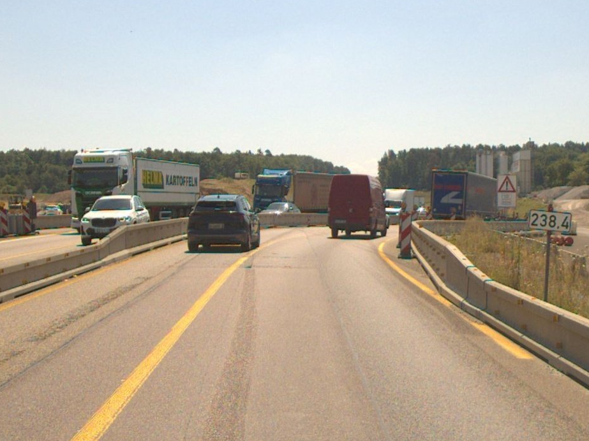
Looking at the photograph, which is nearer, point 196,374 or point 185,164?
point 196,374

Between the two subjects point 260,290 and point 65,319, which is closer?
point 65,319

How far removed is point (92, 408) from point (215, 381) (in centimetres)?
141

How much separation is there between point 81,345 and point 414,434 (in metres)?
4.87

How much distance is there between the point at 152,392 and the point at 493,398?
267cm

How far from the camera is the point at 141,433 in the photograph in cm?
668

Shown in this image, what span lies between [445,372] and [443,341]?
2180 millimetres

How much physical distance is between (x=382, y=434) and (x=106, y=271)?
1595 centimetres

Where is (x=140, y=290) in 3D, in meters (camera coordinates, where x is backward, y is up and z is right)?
(-16.99, -1.10, -2.54)

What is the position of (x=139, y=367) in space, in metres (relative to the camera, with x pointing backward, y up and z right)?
(-9.27, -1.25, -1.38)

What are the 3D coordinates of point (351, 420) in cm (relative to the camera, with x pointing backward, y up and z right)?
(-711, -131, 39)

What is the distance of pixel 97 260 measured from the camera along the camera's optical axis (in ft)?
74.8

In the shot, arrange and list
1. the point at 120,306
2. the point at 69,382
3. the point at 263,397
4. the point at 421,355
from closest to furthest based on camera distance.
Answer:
the point at 263,397
the point at 69,382
the point at 421,355
the point at 120,306

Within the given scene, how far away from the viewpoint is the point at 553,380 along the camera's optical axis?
893cm

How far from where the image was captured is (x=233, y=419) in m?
7.21

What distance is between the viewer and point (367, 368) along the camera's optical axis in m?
9.32

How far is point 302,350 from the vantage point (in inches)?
413

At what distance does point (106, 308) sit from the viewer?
47.1 feet

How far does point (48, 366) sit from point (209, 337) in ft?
7.40

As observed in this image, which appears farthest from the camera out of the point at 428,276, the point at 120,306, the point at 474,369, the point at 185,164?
the point at 185,164

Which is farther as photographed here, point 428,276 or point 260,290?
point 428,276

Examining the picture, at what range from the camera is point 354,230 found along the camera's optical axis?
44.9m

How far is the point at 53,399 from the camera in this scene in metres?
7.78
